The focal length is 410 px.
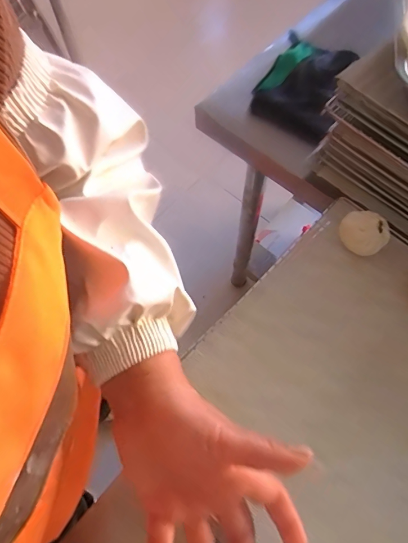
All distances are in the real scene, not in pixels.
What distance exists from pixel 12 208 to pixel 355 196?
1.477 feet

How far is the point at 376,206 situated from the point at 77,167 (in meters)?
0.406

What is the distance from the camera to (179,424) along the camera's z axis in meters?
0.250

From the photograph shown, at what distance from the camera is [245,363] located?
1.518 feet

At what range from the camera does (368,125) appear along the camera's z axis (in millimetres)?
466

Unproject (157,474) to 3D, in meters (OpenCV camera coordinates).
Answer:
(-0.028, 0.123, 0.263)

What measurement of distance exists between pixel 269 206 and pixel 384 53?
3.092 feet

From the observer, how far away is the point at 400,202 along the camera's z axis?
1.673 feet

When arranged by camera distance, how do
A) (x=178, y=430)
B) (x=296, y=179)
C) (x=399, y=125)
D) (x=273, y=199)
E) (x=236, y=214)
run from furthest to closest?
(x=236, y=214) > (x=273, y=199) > (x=296, y=179) > (x=399, y=125) > (x=178, y=430)

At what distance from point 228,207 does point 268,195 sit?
203mm

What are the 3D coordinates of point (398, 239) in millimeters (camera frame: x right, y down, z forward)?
(252, -43, 515)

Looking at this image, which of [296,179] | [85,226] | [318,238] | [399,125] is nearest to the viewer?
[85,226]

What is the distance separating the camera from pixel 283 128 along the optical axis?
59.8 centimetres

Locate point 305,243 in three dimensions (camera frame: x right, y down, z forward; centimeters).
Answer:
(12.7, -3.7, 50.5)

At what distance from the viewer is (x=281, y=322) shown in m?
0.480

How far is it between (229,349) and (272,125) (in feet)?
1.154

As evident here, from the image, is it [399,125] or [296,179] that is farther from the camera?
[296,179]

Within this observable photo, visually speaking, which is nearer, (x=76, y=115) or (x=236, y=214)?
(x=76, y=115)

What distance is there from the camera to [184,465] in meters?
0.254

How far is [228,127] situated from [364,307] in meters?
0.338

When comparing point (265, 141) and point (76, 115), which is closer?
point (76, 115)

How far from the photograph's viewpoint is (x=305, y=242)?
50.5cm

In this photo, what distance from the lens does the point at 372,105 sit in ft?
1.503
